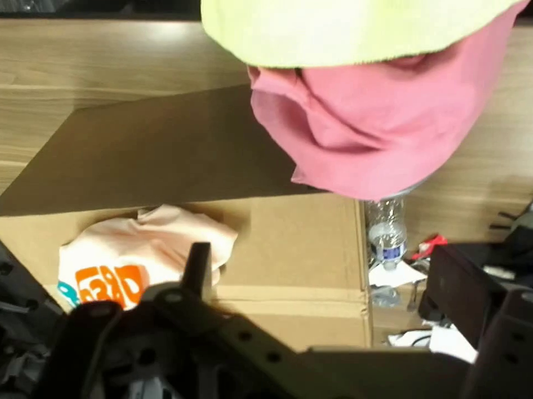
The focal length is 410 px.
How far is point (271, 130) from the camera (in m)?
0.31
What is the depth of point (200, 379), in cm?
9.7
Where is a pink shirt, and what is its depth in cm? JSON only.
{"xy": [370, 122], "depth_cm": 22.6}
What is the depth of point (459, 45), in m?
0.20
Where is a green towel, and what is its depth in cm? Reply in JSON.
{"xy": [281, 34], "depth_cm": 20.7}
